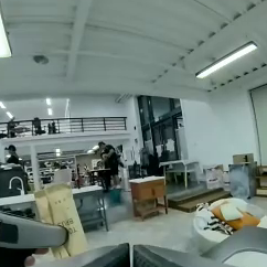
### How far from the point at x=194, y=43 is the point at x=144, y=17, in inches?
44.4 inches

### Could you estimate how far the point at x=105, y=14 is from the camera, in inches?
81.5 inches

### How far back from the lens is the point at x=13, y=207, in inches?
86.5 inches

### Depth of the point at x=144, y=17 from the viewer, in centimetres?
219.2 centimetres

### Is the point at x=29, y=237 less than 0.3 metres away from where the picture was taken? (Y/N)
Y

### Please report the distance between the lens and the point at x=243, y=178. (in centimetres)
357.5 centimetres

